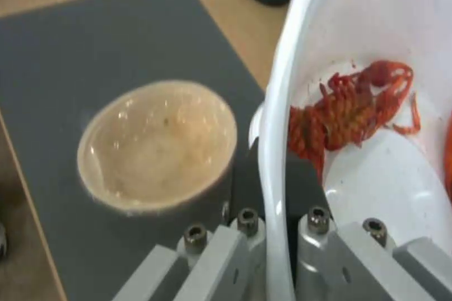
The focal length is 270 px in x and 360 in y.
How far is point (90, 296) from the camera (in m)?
0.33
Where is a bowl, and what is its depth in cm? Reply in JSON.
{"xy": [159, 146], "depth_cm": 42.3}
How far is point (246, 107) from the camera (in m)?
0.53
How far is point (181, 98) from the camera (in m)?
0.42
